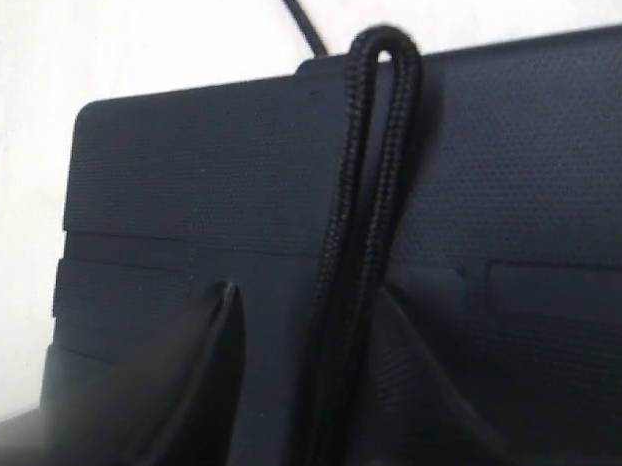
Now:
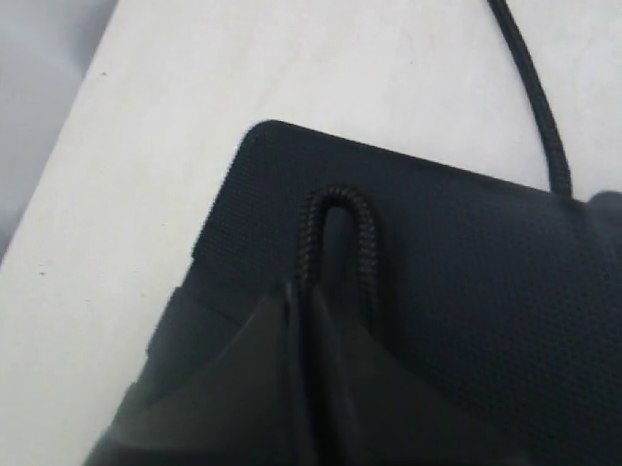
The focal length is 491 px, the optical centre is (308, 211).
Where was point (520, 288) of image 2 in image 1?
[277, 145]
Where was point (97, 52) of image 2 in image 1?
out of view
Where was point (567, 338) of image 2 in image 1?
[310, 166]
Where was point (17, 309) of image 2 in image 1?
out of view
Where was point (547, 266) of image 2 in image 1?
[288, 122]
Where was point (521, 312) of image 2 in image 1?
[281, 162]
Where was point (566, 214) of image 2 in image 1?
[293, 80]
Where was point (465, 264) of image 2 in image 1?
[242, 145]
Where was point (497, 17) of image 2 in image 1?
out of view
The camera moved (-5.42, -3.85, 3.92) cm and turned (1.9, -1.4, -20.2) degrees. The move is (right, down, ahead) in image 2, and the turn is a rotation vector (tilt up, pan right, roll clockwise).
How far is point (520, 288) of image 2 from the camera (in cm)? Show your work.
Match in image 1: (277, 145)
Lens distortion: small
Corrected for the turn = (277, 145) rotated by (-1.9, 1.4, 20.2) degrees = (311, 157)
Shift in x = 311 - 520 = -209 px
Pixels from centre = 311 - 308 = 3 px
Depth = (focal length * move right - pixels from centre * move ahead) / shift = (491 * (-5.42) - 3 * 3.92) / (-209) = (-2661.22 - 11.76) / (-209) = -2672.98 / (-209) = 12.8 cm
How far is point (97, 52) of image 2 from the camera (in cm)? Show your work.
Match in image 1: out of view, so can't triangulate
Depth by eye ≈ 36.1 cm
